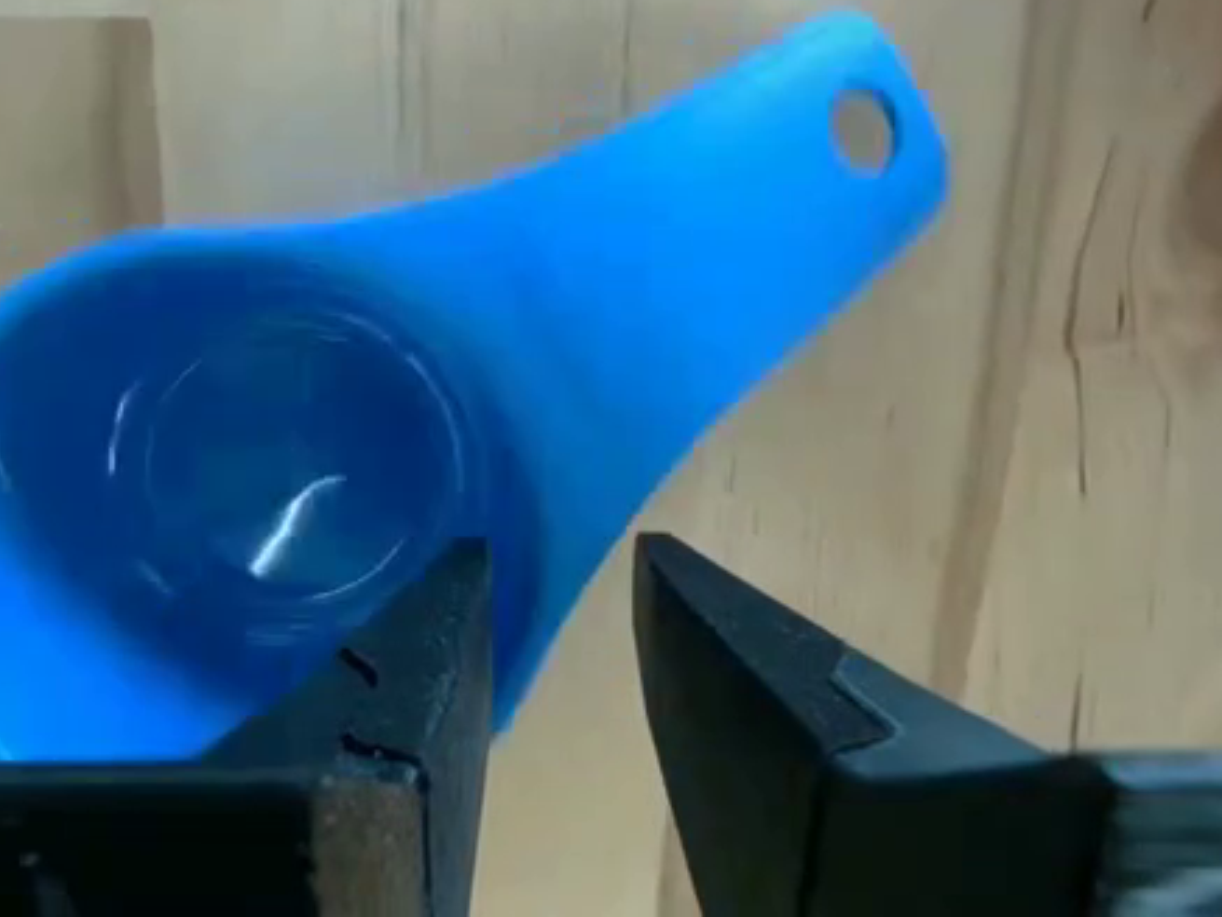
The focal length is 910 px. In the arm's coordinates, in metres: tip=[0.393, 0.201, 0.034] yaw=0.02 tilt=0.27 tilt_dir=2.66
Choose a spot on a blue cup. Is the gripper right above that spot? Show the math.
Blue cup: at (250, 510)
Where the gripper would land: (580, 569)
Gap right in the image ~ -0.057 m
Gap up in the image ~ -0.005 m (as if seen from straight overhead; perspective puts the point's pixel above the landing spot)
Image right, in the arm's axes = (cos(yaw), sin(yaw)) = (cos(0.02), sin(0.02)) = (1.000, 0.020)
Image up, in the arm's axes = (-sin(yaw), cos(yaw)) = (-0.020, 1.000)
Move = gap right * image right + gap up * image up = -0.057 * (1.000, 0.020) + (-0.005) * (-0.020, 1.000) = (-0.057, -0.006) m
Target = tip + move = (0.393, 0.201) + (-0.057, -0.006) = (0.336, 0.195) m
Length of the move = sqrt((-0.057)**2 + (-0.006)**2) = 0.057 m
Lined up (within 0.02 m)? 0.057 >= 0.02, so no
